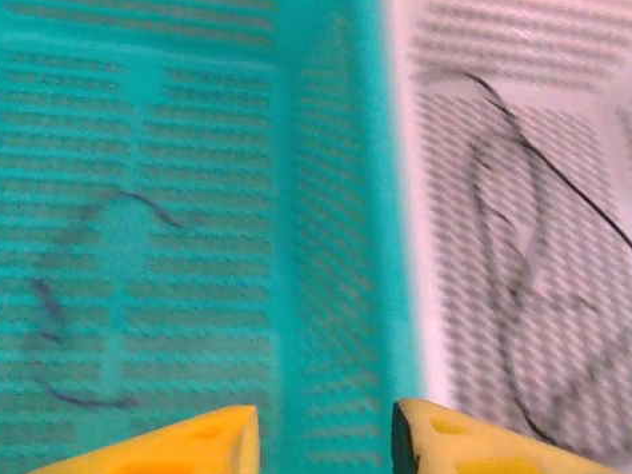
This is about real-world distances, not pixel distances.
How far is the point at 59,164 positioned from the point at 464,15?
0.28 m

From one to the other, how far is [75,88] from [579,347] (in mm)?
370

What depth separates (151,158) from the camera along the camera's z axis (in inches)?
12.89

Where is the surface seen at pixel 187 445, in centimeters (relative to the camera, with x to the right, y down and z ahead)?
(-1.8, 3.0, 7.4)

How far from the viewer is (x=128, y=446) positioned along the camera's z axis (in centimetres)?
7.4

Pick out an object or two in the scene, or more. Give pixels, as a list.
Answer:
- black cable [540, 199]
- thin dark cable [54, 310]

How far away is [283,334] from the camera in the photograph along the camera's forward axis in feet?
1.00

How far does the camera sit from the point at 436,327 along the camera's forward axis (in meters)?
0.22

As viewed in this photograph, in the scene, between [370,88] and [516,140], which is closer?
[370,88]

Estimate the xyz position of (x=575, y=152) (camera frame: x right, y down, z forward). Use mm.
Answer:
(204, -66, 410)

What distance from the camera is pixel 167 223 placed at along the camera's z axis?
1.034 ft

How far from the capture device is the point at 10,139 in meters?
0.31

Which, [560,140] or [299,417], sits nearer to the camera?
[299,417]

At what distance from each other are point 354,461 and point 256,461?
146 mm

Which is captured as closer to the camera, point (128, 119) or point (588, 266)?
point (128, 119)

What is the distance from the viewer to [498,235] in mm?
364

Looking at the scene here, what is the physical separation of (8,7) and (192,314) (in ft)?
0.74

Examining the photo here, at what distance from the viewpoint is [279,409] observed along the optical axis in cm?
29.1
